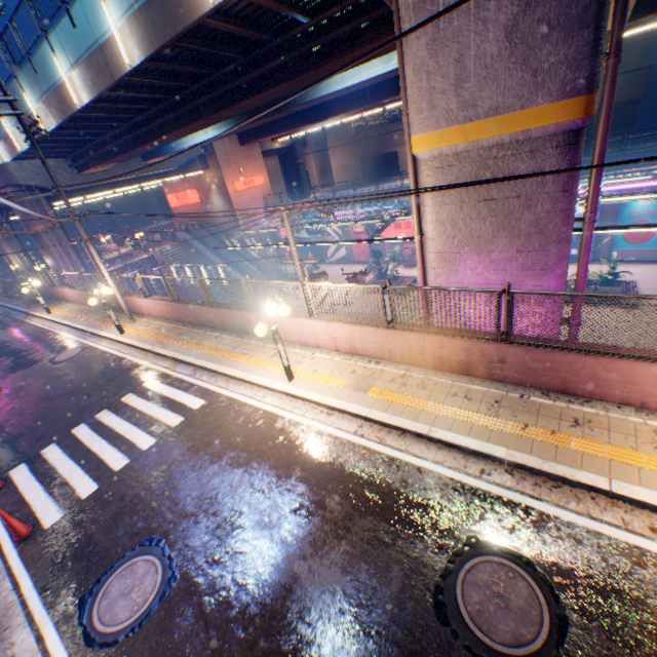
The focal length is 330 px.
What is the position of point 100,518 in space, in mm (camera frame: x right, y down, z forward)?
(-4628, 3859, 6656)

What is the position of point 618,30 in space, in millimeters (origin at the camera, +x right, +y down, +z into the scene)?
(4842, -4979, 5484)

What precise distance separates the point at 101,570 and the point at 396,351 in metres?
7.29

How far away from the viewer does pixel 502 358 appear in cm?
691

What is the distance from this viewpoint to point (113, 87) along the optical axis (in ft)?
43.5

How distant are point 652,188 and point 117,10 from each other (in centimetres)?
2910

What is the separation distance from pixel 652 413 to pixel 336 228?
32.2 metres

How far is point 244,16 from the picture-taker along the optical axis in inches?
409

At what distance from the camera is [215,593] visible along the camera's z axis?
16.4ft

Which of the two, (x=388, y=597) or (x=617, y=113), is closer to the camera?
(x=388, y=597)

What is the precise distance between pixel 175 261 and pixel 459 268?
33.1m

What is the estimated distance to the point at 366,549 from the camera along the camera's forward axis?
16.6ft

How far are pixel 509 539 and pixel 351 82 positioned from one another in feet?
62.9

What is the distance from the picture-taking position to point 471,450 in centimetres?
602

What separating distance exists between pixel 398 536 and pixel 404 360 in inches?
165

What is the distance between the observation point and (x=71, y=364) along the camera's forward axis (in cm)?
1389

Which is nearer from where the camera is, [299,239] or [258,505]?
[258,505]

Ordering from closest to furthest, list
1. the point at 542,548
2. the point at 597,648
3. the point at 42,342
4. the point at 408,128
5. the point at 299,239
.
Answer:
the point at 597,648, the point at 542,548, the point at 408,128, the point at 42,342, the point at 299,239

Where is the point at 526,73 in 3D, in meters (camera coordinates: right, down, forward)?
(3.44, -4.45, 5.73)

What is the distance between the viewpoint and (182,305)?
1388 cm

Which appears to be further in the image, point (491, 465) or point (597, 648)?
point (491, 465)

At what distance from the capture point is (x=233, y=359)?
10789mm

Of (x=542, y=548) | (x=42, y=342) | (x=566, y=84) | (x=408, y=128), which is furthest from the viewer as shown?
(x=42, y=342)
